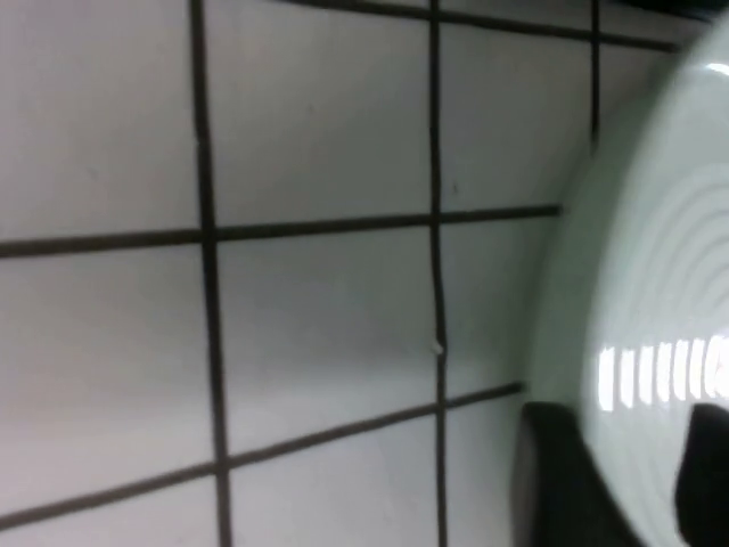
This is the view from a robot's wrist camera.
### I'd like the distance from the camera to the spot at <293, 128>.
15.2 centimetres.

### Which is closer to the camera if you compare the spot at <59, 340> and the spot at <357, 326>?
The spot at <59, 340>.

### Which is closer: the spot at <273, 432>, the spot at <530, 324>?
The spot at <273, 432>.

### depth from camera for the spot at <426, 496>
18.1 centimetres.

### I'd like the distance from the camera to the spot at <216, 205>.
14.2 centimetres.

